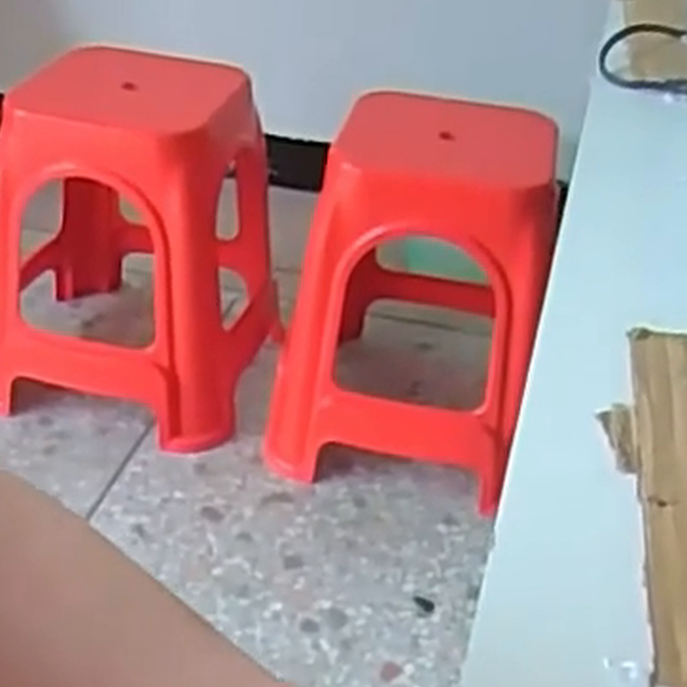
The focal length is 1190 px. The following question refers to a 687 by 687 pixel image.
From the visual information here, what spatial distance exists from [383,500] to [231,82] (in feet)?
2.18

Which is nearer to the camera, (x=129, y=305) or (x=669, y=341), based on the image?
(x=669, y=341)

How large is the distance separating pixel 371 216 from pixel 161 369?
387mm

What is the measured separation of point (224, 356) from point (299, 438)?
181mm

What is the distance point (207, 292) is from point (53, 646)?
148.8cm

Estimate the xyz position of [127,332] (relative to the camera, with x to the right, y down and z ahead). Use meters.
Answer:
(-0.372, -0.020, 2.059)

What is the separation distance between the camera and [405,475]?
173.4 centimetres

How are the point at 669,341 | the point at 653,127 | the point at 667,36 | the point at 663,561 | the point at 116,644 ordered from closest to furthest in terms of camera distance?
the point at 116,644 → the point at 663,561 → the point at 669,341 → the point at 653,127 → the point at 667,36

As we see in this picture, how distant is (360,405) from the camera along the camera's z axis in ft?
5.50

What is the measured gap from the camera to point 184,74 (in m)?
1.77

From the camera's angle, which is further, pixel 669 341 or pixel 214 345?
pixel 214 345

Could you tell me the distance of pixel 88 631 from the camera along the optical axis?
260 mm

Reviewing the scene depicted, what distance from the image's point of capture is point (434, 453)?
1.67 metres

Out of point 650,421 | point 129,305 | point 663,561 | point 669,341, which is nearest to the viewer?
point 663,561

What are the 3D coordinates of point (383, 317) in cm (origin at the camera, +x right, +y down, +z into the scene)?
(7.2, -4.9, 216.6)

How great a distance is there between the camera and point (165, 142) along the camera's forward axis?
159.5cm

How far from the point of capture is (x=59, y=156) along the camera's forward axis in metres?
1.63

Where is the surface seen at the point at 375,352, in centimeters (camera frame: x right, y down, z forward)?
(5.6, 1.6, 209.8)

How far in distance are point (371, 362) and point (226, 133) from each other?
487 millimetres

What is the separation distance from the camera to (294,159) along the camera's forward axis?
104.08 inches

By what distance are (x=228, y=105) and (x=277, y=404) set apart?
45.6cm

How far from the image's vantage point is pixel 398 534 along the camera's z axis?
5.496ft

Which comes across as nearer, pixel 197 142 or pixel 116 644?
pixel 116 644
